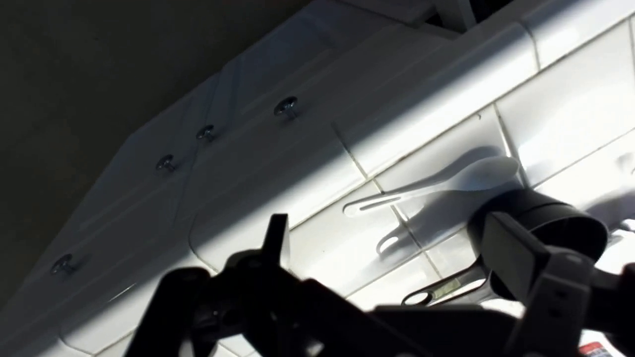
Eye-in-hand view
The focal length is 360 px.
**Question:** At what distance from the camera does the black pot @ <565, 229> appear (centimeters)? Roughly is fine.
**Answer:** Its depth is about 31 cm.

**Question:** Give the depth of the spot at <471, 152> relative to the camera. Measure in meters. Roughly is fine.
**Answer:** Somewhere near 0.30 m.

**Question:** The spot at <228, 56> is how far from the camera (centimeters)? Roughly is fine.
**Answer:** About 111 cm from the camera.

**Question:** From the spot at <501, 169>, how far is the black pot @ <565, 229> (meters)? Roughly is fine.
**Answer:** About 0.07 m, straight-line.

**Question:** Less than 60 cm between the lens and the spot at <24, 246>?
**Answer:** No

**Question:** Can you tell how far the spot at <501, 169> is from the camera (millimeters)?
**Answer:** The spot at <501, 169> sits about 313 mm away.

